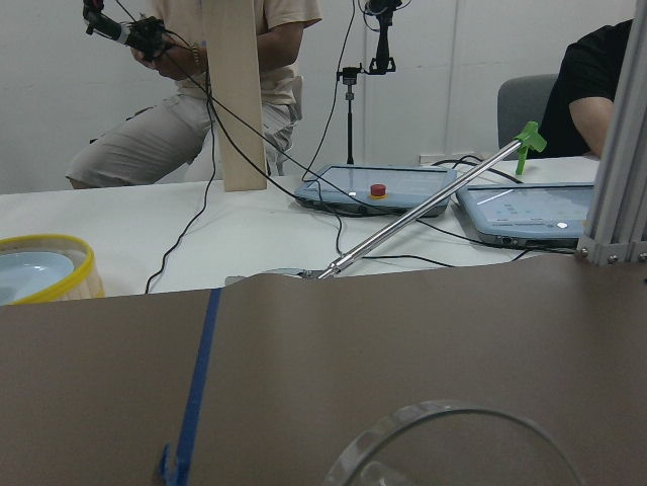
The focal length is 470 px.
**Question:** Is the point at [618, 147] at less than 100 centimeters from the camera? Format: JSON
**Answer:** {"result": true}

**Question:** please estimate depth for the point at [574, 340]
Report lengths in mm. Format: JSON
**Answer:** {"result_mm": 359}

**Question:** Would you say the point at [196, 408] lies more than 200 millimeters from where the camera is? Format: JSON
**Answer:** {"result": true}

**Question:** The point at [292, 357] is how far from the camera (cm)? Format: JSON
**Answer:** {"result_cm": 35.4}

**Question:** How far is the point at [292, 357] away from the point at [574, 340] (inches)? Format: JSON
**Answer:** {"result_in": 8.5}

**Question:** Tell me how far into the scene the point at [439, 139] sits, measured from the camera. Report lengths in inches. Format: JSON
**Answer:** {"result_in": 90.5}

